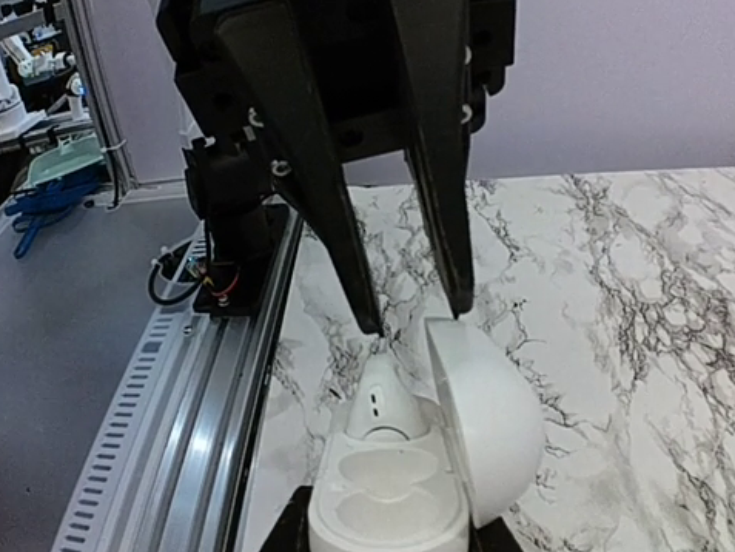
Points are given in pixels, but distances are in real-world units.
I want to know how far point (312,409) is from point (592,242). Approximately 34.3 cm
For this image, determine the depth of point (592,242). Approximately 53.7 cm
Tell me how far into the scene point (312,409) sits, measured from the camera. Approximately 40.2 cm
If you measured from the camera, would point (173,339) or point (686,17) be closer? Point (173,339)
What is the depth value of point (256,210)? Approximately 52.9 cm
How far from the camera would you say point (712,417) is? Approximately 34.0 cm
